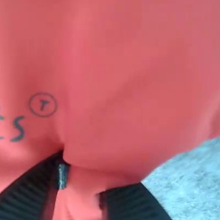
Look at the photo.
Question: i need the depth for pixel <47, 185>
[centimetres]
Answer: About 10.0 centimetres.

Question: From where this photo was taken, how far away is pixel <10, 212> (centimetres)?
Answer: About 8.2 centimetres.

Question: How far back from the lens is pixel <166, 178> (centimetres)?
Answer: About 12.9 centimetres.

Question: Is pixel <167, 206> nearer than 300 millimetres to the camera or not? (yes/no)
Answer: Yes.

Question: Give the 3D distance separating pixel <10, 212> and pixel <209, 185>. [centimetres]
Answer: About 10.4 centimetres.

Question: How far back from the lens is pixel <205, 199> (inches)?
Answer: About 5.7 inches.

